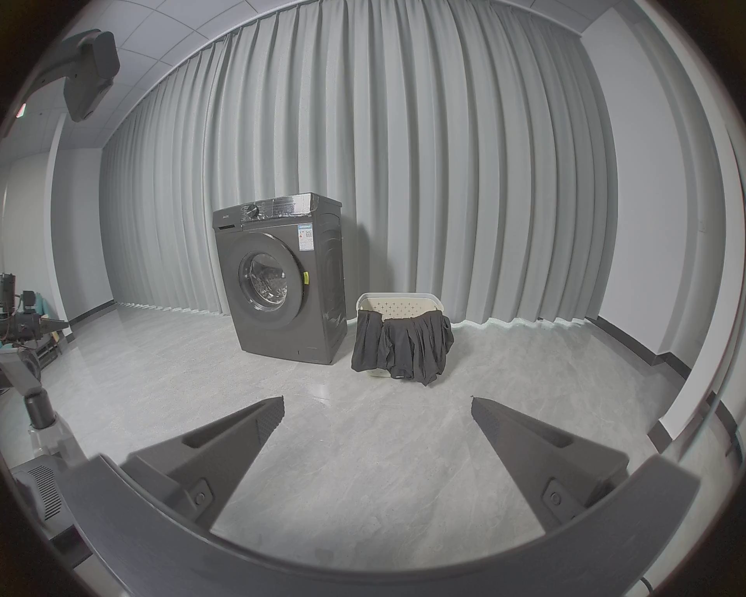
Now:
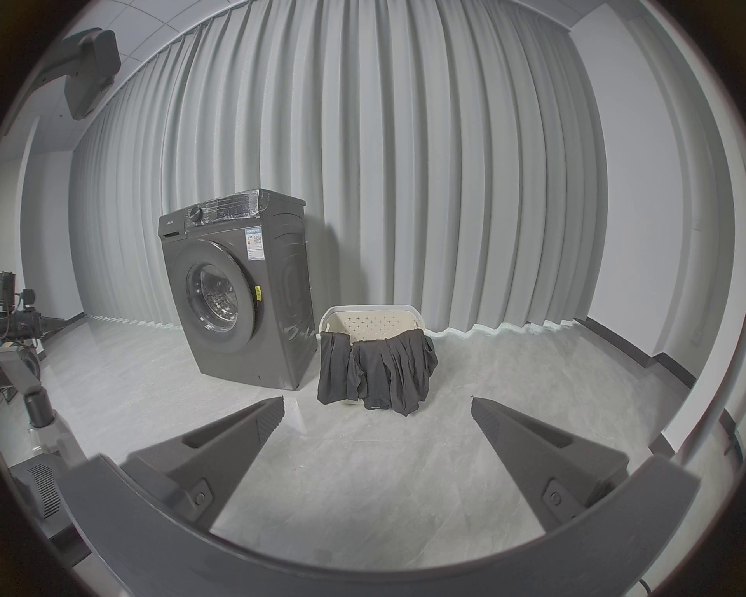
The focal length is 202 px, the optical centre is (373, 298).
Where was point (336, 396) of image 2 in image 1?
[368, 365]
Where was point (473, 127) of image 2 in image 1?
[489, 137]
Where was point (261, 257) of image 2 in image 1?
[311, 248]
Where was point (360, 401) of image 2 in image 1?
[387, 373]
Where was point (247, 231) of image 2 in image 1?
[300, 227]
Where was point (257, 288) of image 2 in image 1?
[305, 274]
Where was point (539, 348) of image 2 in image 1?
[548, 341]
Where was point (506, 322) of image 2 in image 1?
[519, 317]
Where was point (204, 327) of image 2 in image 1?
[253, 307]
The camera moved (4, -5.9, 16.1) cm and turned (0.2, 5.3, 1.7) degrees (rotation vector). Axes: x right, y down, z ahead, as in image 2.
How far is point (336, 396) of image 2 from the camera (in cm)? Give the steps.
In image 1: (368, 365)
Lens distortion: too large to triangulate
Depth by eye ≈ 67.2 cm
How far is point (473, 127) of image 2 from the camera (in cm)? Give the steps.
In image 1: (489, 137)
Lens distortion: too large to triangulate
Depth by eye ≈ 89.7 cm
